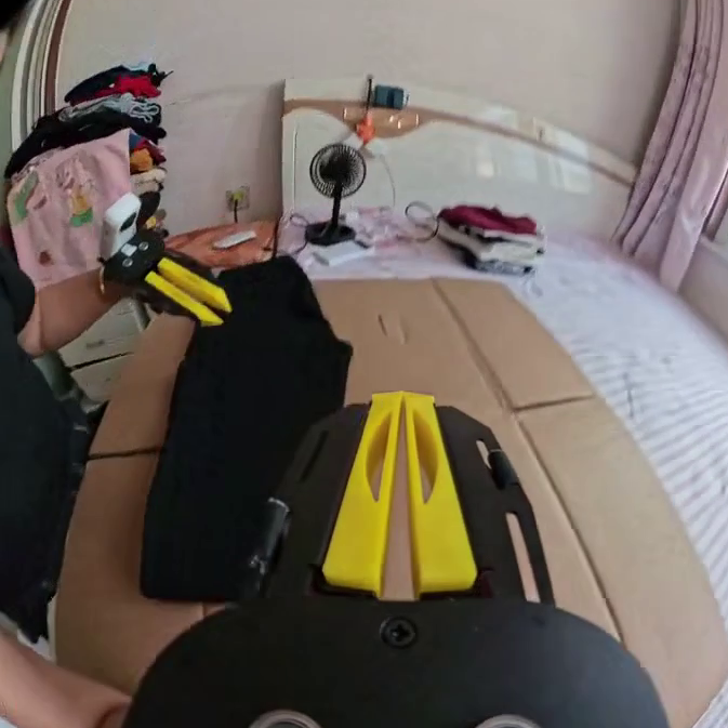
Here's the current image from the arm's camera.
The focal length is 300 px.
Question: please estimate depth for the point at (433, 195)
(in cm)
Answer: Around 301.8 cm.

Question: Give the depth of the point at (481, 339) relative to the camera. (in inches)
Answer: Around 52.8 in.

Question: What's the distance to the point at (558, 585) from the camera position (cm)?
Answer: Around 53.9 cm.

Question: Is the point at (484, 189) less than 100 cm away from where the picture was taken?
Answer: No.

